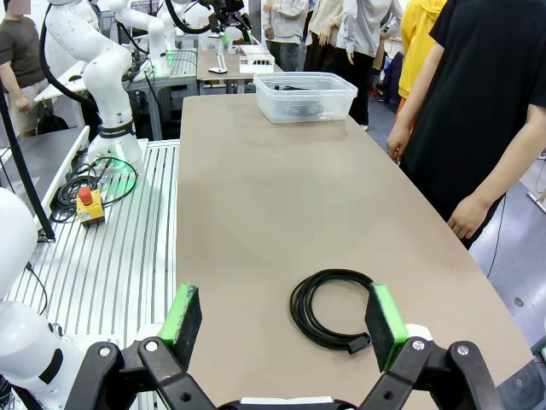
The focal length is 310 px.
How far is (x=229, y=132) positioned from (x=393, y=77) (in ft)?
11.11

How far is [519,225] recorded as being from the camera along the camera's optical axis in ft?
6.80

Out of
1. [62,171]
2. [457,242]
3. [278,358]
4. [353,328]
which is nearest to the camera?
[278,358]

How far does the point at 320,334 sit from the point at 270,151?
531mm

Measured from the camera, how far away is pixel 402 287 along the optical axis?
511 millimetres

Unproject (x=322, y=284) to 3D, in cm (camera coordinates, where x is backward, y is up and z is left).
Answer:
(-50.9, -12.4, -8.0)

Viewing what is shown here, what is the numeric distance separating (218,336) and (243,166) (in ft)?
1.48

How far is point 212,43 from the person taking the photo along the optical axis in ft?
8.59

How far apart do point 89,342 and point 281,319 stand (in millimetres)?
402

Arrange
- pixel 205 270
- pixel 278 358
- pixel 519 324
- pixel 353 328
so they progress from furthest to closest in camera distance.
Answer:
pixel 519 324, pixel 205 270, pixel 353 328, pixel 278 358

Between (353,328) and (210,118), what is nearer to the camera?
(353,328)

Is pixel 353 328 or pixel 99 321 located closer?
pixel 353 328

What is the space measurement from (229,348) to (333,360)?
0.497ft

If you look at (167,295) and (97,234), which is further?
(97,234)

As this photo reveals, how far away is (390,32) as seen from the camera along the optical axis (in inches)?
72.19

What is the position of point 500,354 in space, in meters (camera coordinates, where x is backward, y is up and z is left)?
(-0.395, -0.252, -0.397)

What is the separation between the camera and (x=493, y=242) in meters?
1.91

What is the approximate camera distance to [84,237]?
73.6 cm

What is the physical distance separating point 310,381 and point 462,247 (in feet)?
1.49

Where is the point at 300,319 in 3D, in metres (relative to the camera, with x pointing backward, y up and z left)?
(-0.446, -0.162, -0.039)

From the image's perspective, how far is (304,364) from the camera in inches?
15.74

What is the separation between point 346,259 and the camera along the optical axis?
1.824 feet

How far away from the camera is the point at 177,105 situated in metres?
2.59
